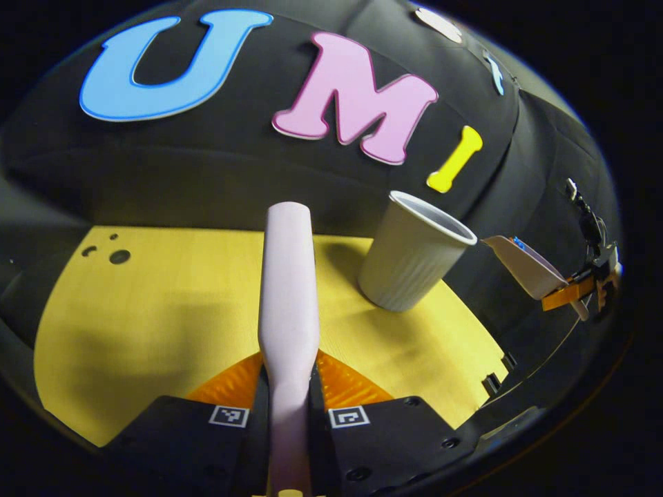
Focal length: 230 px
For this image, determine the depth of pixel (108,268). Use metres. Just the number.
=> 0.266
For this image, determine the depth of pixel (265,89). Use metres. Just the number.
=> 0.283
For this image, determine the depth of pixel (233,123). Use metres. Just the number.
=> 0.311
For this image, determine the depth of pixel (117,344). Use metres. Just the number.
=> 0.176
